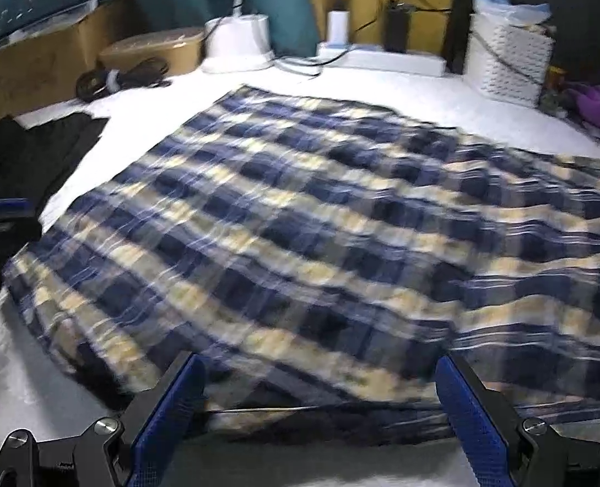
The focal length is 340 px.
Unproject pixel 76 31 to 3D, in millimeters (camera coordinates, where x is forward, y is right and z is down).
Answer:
(320, -310, -295)

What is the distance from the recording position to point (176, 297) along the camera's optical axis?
15.3 cm

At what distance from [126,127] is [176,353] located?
27.2 cm

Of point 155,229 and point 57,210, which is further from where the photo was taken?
point 57,210

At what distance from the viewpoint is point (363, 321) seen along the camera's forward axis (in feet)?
0.492

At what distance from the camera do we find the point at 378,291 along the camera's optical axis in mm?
161

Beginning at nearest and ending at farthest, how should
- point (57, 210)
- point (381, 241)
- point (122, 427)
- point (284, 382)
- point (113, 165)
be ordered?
point (122, 427)
point (284, 382)
point (381, 241)
point (57, 210)
point (113, 165)

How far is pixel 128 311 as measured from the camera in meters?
0.145

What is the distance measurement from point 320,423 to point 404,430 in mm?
33

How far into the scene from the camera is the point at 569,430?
94mm

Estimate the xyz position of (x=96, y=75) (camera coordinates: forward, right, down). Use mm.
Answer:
(377, -291, -242)

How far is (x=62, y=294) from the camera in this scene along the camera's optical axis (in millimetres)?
150

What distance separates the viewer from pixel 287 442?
0.118m

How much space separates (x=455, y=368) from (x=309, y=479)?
2.82 inches

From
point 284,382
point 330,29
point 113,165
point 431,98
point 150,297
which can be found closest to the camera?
point 284,382

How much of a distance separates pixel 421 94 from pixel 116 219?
370 mm

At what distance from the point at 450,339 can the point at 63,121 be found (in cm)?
39.9

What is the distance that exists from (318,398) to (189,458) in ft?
0.199

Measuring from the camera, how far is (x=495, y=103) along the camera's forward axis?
38.6 cm

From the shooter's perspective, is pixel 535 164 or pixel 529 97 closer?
pixel 535 164

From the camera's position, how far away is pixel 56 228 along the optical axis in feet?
0.632

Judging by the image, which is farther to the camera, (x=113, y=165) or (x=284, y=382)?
(x=113, y=165)

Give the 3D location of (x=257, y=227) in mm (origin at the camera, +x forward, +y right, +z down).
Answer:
(191, -24, -9)
